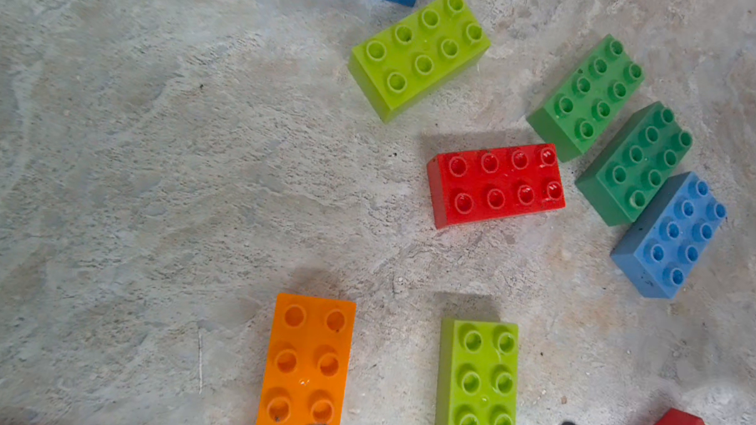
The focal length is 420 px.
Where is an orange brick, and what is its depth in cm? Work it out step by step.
Position in the image: (313, 323)
Endpoints: (263, 384), (343, 396)
Size in pixels = sqrt((343 - 263)^2 + (396 - 384)^2) = 81 px
Physical size: about 3.0 cm
Depth = focal length * physical size / size in pixels = 420 * 3.0 / 81 = 15.6 cm
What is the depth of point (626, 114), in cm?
25.0
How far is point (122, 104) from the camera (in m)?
0.173
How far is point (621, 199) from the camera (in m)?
0.217
